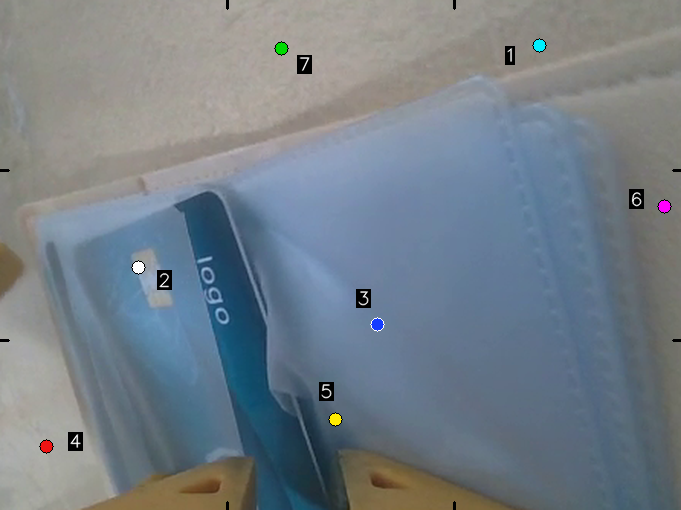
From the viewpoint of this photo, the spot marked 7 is 87 millimeters away.
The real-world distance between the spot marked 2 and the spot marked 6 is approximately 98 millimeters.
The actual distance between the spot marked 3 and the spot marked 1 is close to 42 millimeters.
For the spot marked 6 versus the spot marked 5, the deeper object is the spot marked 5.
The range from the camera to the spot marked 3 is 87 millimeters.
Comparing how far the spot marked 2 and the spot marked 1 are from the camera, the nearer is the spot marked 1.
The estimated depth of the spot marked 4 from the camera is 227 millimeters.
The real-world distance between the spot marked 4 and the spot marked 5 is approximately 182 millimeters.
